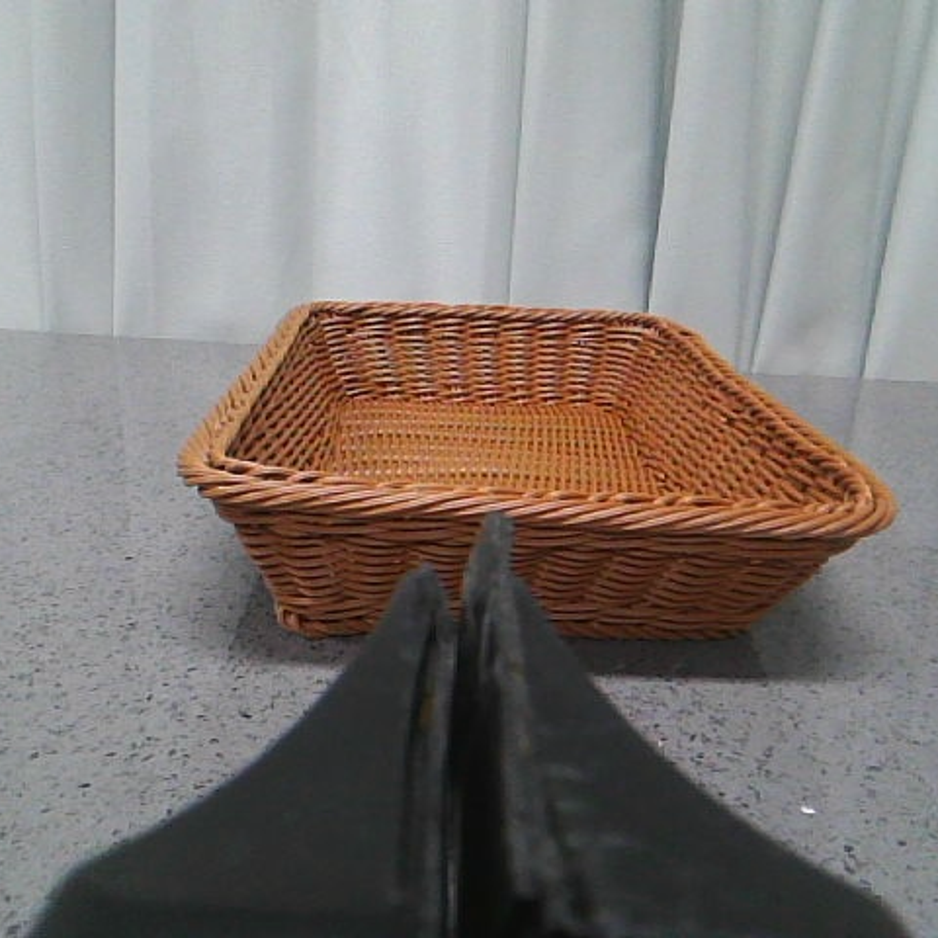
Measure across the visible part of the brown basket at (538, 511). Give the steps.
Actual span: about 24.2 cm
Edges: (178, 469), (870, 469)
Apparent span = 870 - 178 = 692 px
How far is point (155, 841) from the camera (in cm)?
6.2
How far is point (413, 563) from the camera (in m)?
0.314
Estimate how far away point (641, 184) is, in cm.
76.1
